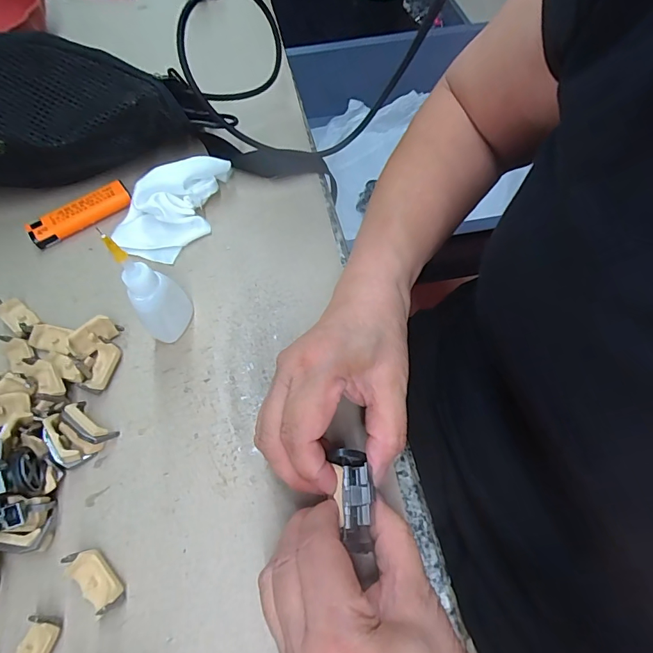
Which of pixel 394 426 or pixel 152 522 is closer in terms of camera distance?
pixel 394 426

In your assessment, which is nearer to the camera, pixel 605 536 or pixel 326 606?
pixel 326 606

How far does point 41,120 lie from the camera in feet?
1.043

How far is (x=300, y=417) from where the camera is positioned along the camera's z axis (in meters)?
0.203

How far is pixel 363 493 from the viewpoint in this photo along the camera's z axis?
21.6 centimetres

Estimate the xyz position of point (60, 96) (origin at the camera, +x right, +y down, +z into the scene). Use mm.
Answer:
(-200, -173, 322)

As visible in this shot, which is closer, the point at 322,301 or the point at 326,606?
the point at 326,606

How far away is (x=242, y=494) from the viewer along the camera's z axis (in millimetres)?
247

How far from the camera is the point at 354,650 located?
0.504ft

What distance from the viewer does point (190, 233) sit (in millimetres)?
334

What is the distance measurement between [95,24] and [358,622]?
69.7 centimetres

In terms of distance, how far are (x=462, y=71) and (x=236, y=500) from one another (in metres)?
0.314

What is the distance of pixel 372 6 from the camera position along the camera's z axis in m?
0.757

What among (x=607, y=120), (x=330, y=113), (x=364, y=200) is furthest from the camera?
(x=330, y=113)

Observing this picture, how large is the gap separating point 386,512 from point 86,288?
26.3 centimetres

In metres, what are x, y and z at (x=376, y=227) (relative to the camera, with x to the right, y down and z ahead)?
(0.032, -0.065, 0.281)

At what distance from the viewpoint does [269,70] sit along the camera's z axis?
1.604 feet

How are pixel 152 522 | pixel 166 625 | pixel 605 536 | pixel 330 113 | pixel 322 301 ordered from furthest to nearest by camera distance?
pixel 330 113 → pixel 322 301 → pixel 152 522 → pixel 166 625 → pixel 605 536

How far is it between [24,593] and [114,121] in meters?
0.317

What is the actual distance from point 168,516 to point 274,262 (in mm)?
183

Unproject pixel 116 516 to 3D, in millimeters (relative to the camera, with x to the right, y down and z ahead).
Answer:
(-121, 109, 246)

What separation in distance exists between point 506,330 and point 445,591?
0.141 metres

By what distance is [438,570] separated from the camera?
0.744 ft
